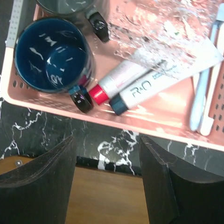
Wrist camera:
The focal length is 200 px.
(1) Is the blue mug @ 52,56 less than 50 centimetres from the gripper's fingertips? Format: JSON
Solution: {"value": true}
